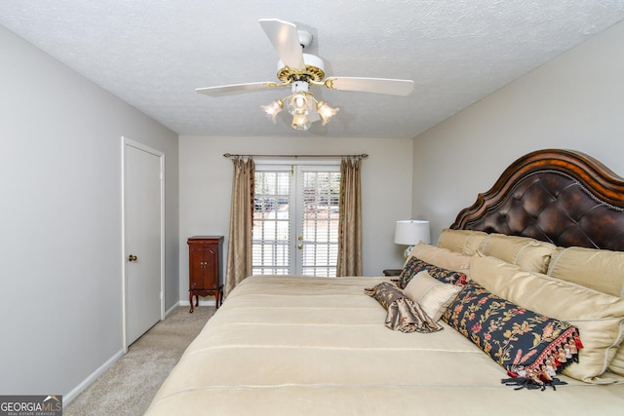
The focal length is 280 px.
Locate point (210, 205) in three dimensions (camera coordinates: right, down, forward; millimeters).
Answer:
(-1522, -44, 4164)

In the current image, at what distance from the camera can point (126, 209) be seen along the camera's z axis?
2.83 meters

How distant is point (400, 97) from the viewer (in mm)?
2594

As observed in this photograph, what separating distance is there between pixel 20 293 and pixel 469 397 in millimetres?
2487

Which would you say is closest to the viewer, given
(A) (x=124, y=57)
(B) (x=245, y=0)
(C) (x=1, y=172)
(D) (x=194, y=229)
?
(B) (x=245, y=0)

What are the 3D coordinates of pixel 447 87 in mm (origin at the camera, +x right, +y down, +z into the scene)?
(1140, -1021, 2354)

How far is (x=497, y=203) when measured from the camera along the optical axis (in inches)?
88.2

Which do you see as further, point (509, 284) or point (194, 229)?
point (194, 229)

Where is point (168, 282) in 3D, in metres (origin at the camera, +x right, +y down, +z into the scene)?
(-1.95, 1.01, 3.78)

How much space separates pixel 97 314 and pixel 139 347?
743 mm

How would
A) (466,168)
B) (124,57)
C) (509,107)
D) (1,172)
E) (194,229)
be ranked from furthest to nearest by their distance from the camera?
(194,229) → (466,168) → (509,107) → (124,57) → (1,172)

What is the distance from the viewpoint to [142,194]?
3.13m

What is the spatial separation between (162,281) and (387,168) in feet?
11.5

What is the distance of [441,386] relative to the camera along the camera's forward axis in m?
1.07

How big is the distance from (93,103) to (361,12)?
2300 mm

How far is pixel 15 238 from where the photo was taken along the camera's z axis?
66.5 inches

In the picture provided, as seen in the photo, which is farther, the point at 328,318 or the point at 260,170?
the point at 260,170

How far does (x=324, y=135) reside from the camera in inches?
160

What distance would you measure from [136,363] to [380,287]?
2.40 metres

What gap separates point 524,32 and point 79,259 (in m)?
3.42

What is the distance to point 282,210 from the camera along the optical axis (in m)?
4.21

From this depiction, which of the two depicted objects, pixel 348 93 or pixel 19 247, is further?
pixel 348 93

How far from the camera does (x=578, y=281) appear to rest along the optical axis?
1357mm
